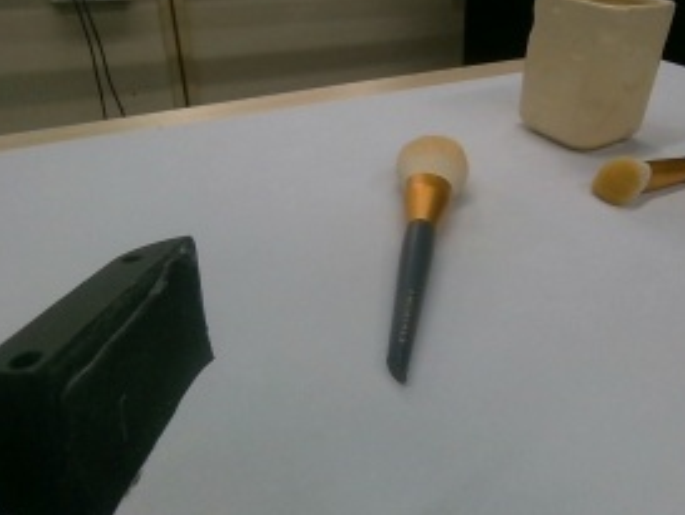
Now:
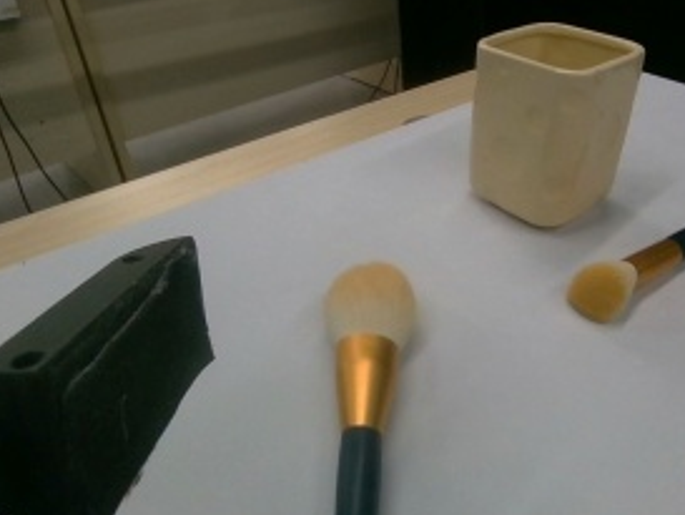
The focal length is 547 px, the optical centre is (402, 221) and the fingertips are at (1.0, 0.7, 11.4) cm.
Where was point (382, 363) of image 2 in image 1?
[441, 192]
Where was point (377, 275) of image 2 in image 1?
[441, 141]
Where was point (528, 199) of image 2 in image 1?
[568, 122]
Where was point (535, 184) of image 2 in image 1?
[575, 107]
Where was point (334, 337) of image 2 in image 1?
[404, 176]
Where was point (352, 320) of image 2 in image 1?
[420, 164]
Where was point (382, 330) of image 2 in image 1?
[443, 174]
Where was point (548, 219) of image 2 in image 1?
[583, 140]
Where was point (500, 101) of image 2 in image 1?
[551, 36]
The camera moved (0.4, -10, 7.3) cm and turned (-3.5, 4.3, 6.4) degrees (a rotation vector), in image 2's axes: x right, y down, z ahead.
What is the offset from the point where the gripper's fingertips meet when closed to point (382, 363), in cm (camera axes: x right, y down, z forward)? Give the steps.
Match in image 1: (441, 192)
Lens distortion: small
Corrected for the turn = (441, 192) rotated by (3.5, -4.3, -6.4) degrees = (395, 157)
Disparity in y = 157 − 363 = -206 px
Pixels from centre = 157 − 221 = -64 px
Depth = (focal length × move down − pixels from centre × move ahead) / disparity = (547 × (-10) − (-64) × 7.3) / (-206) = (-5470 − (-467.2)) / (-206) = -5002.8 / (-206) = 24.3 cm
Right of the camera = (x − centre x) × depth / focal length = (382 − 402) × 24.3 / 547 = -0.9 cm
Down from the camera = (y − centre y) × depth / focal length = (363 − 221) × 24.3 / 547 = 6.3 cm
From the fingertips = (right, down, depth) − fingertips = (-0.9, 6.3, 24.3) − (1.0, 0.7, 11.4) = (-1.9, 5.6, 12.9) cm
If I closed now, would that point be between the fingertips? no
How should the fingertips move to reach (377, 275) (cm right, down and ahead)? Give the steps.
Match in image 1: (441, 141)
Lens distortion: small
Corrected for the turn = (441, 141) rotated by (3.5, -4.3, -6.4) degrees = (389, 105)
Disparity in y = 105 − 275 = -170 px
Pixels from centre = 105 − 221 = -116 px
Depth = (focal length × move down − pixels from centre × move ahead) / disparity = (547 × (-10) − (-116) × 7.3) / (-170) = (-5470 − (-846.8)) / (-170) = -4623.2 / (-170) = 27.2 cm
Right of the camera = (x − centre x) × depth / focal length = (377 − 402) × 27.2 / 547 = -1.2 cm
Down from the camera = (y − centre y) × depth / focal length = (275 − 221) × 27.2 / 547 = 2.7 cm
From the fingertips = (right, down, depth) − fingertips = (-1.2, 2.7, 27.2) − (1.0, 0.7, 11.4) = (-2.2, 2.0, 15.8) cm
If I closed now, would that point be between the fingertips? no
